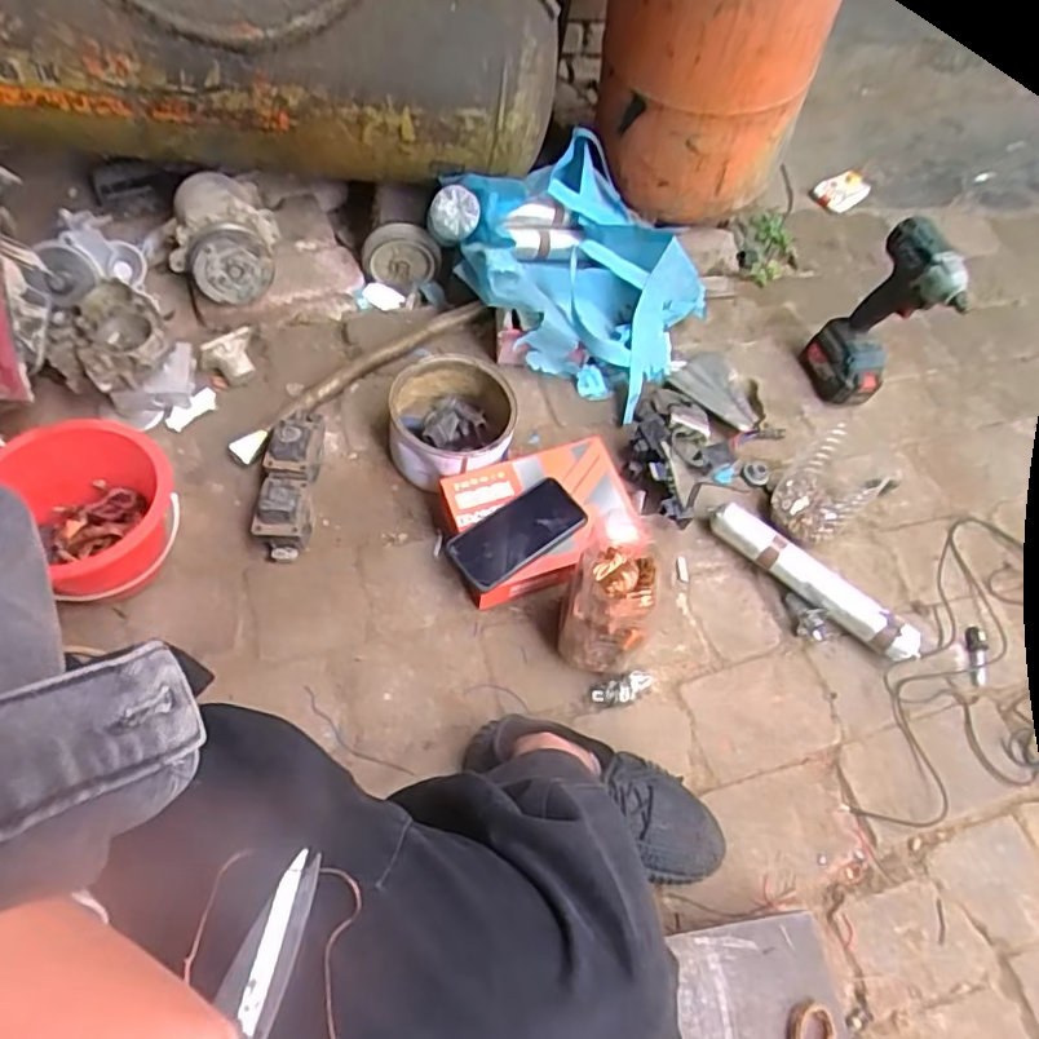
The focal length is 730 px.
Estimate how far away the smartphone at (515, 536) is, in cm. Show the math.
Edge pixels: (457, 572), (573, 499)
Actual size across the line of sight ≈ 15.5 cm
Size in pixels = √((573 - 457)² + (572 - 499)²) = 137 px
Depth = focal length · actual size / size in pixels = 730 · 15.5 / 137 = 82.6 cm
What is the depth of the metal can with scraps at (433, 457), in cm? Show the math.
Edge pixels: (436, 354), (436, 491)
Actual size across the line of sight ≈ 17.0 cm
Size in pixels = 491 - 354 = 137 px
Depth = focal length · actual size / size in pixels = 730 · 17.0 / 137 = 90.6 cm
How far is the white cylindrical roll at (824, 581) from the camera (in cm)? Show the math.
Edge pixels: (713, 513), (919, 657)
Actual size across the line of sight ≈ 30.4 cm
Size in pixels = √((919 - 713)² + (657 - 513)²) = 251 px
Depth = focal length · actual size / size in pixels = 730 · 30.4 / 251 = 88.4 cm
